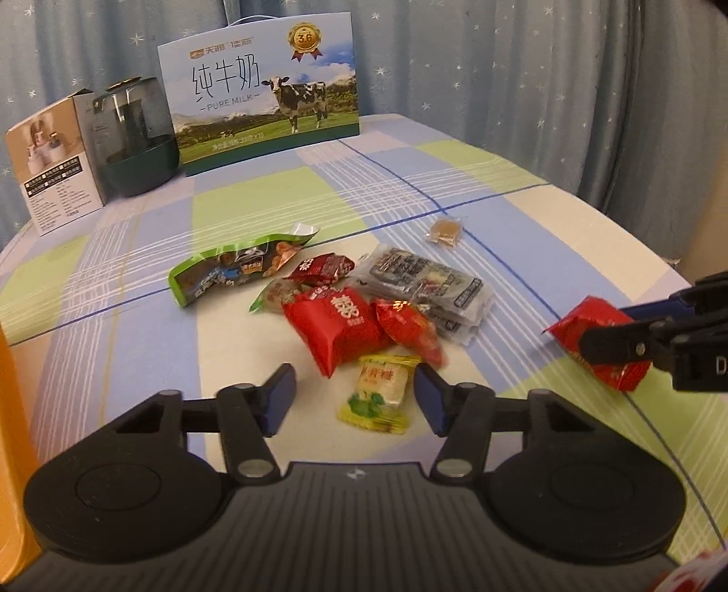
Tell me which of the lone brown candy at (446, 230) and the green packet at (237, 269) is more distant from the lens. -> lone brown candy
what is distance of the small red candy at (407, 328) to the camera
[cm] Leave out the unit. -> 16.4
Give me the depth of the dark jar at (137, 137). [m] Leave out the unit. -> 0.362
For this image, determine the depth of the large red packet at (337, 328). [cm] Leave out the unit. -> 16.1
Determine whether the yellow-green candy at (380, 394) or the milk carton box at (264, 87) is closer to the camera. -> yellow-green candy
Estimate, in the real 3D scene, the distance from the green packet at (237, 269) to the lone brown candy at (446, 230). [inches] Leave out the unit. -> 6.3
